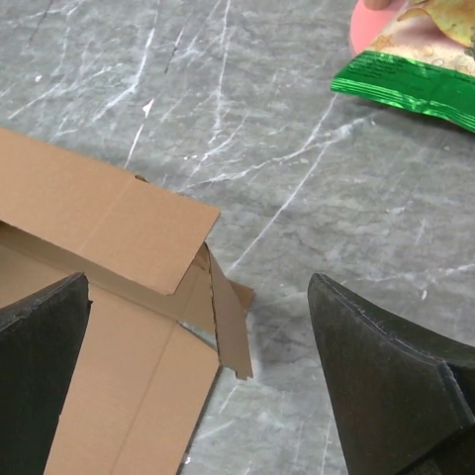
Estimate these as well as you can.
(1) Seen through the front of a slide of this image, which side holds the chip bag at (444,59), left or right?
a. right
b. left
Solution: a. right
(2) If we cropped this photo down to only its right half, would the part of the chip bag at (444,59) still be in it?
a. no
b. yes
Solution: b. yes
